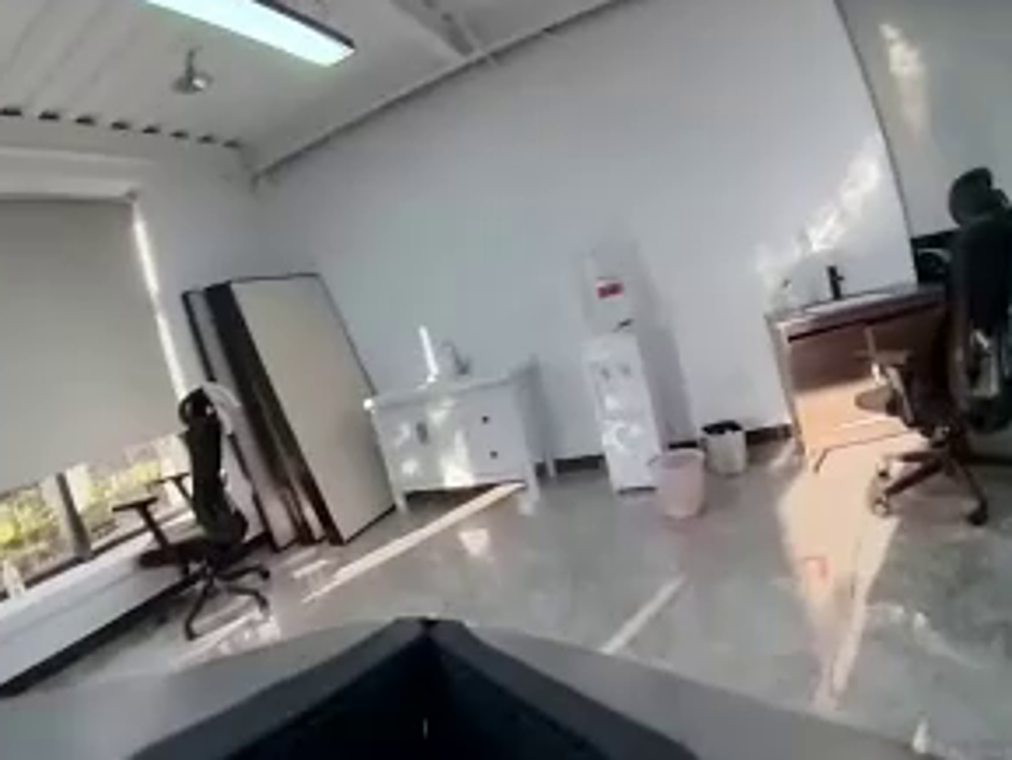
breadth of the white cabinet (m): 0.68
